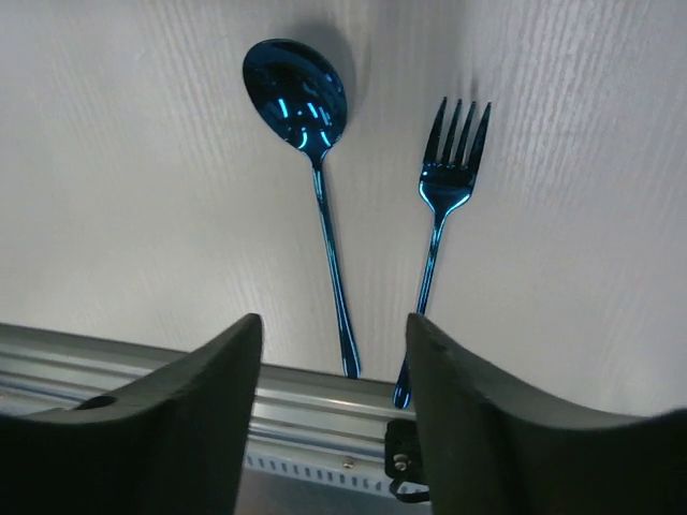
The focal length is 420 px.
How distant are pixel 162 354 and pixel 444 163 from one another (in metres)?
0.258

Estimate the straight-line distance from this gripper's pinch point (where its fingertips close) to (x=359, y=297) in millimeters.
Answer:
91

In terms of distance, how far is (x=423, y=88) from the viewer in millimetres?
163

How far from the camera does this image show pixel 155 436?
61 mm

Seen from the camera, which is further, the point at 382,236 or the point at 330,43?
the point at 382,236

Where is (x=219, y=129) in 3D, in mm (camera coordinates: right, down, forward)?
(-57, -61, 193)

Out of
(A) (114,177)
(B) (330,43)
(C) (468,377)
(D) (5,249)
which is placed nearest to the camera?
(C) (468,377)

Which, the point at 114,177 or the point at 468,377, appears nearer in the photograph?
the point at 468,377

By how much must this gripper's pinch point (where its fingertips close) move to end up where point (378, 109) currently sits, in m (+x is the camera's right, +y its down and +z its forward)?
(0.018, -0.082, 0.023)

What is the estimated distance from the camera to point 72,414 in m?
0.063

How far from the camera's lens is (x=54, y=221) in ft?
0.835

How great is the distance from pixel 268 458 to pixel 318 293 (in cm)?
21.2

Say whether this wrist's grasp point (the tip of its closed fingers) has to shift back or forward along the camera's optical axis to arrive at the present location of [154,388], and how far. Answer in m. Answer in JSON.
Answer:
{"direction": "back", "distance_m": 0.067}

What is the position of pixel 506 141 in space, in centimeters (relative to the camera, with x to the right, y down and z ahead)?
(6.5, -4.8, 16.8)

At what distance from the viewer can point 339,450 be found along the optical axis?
0.343 metres

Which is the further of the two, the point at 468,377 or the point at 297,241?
the point at 297,241

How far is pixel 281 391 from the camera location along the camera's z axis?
0.313 meters

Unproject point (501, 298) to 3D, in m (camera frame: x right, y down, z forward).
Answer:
(0.082, 0.019, 0.217)

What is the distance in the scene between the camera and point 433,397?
0.351ft

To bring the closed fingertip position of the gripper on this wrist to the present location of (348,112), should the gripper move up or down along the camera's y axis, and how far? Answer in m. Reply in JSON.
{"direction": "up", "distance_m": 0.082}

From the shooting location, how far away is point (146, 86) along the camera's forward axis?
0.614 feet

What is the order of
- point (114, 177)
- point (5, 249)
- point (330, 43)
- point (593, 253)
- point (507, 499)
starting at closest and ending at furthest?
point (507, 499) → point (330, 43) → point (593, 253) → point (114, 177) → point (5, 249)

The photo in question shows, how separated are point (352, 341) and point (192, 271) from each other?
10.7 cm

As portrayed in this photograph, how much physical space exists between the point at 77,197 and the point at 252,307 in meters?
0.118

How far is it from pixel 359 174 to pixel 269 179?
0.044m

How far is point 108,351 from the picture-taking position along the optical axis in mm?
339

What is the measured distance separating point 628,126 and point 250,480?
1.377 ft
